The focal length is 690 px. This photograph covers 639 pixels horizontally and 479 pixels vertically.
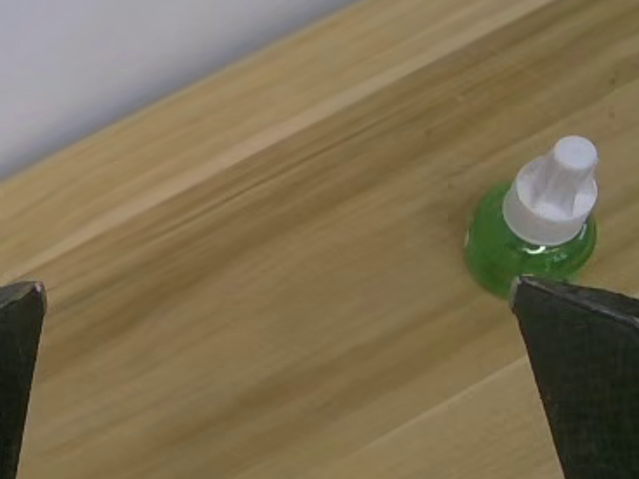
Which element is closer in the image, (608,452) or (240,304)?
(608,452)

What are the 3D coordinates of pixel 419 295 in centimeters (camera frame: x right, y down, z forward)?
(3.8, 2.2, 27.5)

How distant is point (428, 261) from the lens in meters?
0.28

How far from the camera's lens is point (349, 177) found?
1.002 ft

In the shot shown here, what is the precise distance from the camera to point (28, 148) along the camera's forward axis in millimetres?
306

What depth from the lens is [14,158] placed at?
1.001ft

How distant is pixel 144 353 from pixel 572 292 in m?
0.21

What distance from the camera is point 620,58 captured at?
1.050 feet

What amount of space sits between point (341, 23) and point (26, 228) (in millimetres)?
184

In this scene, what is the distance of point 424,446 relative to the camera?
0.24m

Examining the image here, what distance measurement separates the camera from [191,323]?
0.28 m

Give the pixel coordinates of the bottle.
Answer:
(533, 224)

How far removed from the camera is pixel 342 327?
0.890 ft

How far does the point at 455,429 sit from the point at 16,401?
0.19 m

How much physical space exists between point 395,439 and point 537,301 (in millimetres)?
157

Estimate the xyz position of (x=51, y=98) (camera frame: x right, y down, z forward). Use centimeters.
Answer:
(-12.0, -6.4, 29.5)

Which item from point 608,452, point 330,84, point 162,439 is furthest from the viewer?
point 330,84

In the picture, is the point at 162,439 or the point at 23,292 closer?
the point at 23,292
